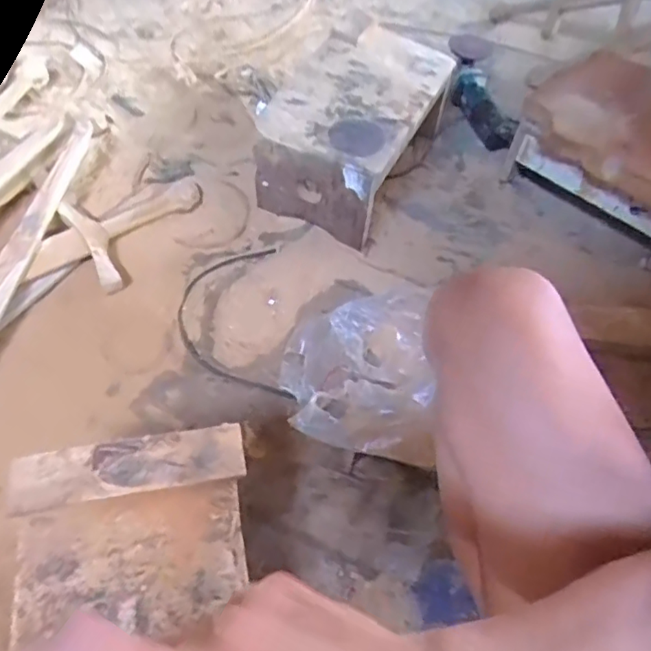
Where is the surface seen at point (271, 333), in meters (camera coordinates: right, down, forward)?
(-0.086, 0.013, 0.872)

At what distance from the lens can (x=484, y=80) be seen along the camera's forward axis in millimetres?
1160

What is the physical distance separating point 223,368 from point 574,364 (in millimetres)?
558

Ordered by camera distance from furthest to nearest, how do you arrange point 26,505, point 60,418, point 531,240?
point 531,240, point 60,418, point 26,505

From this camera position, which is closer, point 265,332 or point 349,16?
point 265,332

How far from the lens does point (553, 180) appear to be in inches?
39.94

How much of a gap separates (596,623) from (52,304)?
33.42 inches

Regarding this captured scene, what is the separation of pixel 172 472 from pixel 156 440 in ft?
0.136

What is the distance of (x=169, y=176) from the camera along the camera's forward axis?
108.4 cm

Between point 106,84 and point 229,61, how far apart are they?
30.2 centimetres

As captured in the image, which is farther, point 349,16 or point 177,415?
point 349,16

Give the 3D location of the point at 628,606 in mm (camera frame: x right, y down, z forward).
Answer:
(143, 133, 258)

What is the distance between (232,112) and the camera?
1.258 meters

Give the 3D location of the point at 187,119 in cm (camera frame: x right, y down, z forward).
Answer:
(-29.4, -43.9, 116.1)

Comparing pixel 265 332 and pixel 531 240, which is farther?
pixel 531 240

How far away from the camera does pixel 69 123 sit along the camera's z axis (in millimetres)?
1137

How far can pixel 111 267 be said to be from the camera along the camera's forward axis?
0.890 metres

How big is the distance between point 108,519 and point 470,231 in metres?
0.786

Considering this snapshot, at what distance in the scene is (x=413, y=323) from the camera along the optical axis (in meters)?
0.880

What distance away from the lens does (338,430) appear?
74.7cm

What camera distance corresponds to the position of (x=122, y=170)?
1046mm

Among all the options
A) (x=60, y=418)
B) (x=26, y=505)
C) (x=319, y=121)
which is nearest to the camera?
(x=26, y=505)

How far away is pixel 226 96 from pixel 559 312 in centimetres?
108.4
